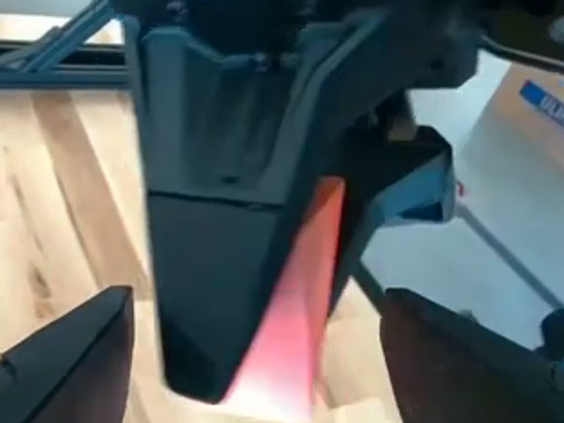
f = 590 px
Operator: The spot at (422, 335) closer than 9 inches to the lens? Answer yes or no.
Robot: yes
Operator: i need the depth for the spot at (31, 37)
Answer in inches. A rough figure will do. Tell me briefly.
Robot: Depth: 27 inches.
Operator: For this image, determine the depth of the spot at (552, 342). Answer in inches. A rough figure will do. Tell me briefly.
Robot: 42 inches from the camera.
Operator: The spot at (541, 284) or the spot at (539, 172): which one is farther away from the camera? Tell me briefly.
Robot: Farther: the spot at (539, 172)
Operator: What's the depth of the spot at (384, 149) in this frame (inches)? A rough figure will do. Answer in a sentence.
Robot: The spot at (384, 149) sits about 6 inches away.
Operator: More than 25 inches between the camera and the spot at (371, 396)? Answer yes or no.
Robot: no
